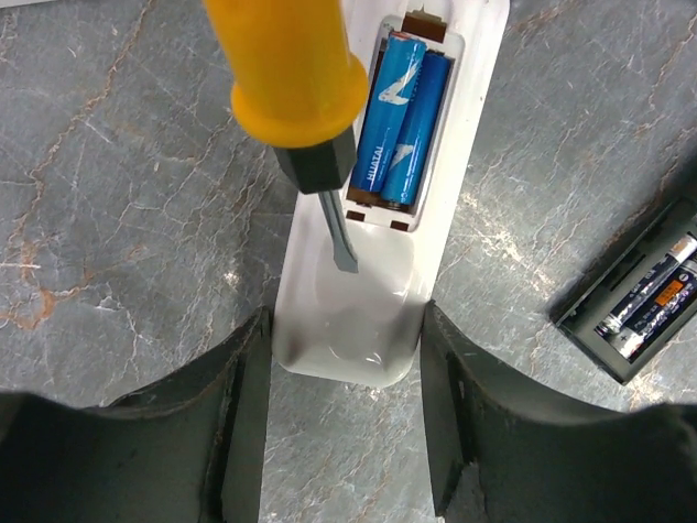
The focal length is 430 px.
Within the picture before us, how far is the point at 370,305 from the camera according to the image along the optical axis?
13.5 cm

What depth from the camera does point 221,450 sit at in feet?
0.281

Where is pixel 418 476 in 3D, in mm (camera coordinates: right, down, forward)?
(28, 86, 170)

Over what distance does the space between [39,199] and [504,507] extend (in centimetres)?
15.5

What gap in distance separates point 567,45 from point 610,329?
9.9 centimetres

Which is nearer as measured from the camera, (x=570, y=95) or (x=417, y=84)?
(x=417, y=84)

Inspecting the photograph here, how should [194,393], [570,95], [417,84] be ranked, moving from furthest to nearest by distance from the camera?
1. [570,95]
2. [417,84]
3. [194,393]

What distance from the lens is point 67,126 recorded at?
135 mm

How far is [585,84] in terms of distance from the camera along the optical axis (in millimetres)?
145

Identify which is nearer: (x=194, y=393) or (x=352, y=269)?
(x=194, y=393)

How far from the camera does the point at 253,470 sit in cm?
11.3

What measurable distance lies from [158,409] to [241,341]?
44 millimetres

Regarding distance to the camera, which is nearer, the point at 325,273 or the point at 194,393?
the point at 194,393

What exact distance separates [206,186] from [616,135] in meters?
0.142

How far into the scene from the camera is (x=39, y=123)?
0.135m

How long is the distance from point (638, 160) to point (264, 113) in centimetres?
14.5

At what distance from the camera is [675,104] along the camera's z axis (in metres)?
0.148

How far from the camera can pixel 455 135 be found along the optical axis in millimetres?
127

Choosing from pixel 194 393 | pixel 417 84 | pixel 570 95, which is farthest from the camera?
pixel 570 95

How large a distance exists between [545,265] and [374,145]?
0.263 ft

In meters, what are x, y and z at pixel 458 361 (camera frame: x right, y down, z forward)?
(0.025, 0.023, 0.096)

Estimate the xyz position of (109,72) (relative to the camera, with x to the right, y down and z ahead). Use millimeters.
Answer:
(-74, -59, 133)

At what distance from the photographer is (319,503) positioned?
169 millimetres
